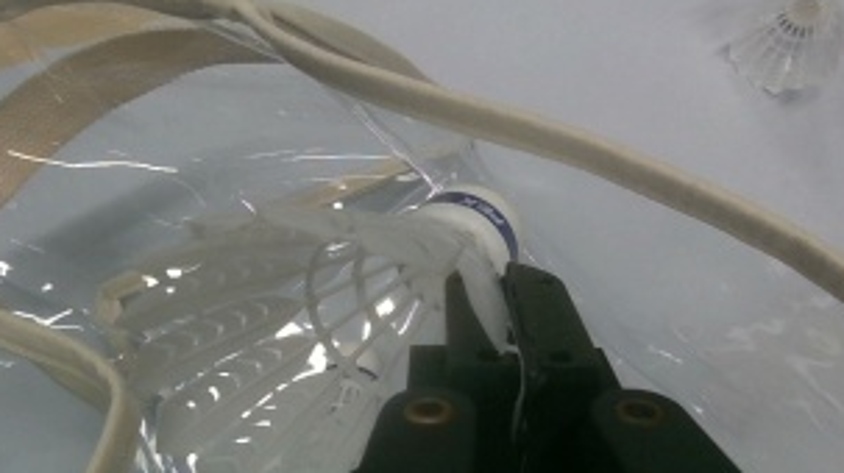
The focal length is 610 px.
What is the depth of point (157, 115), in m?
0.316
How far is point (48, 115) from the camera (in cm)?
22.2
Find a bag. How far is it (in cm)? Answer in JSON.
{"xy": [302, 98], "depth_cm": 33.3}
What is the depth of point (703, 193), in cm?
12.2
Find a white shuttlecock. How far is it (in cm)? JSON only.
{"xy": [786, 48], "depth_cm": 39.4}
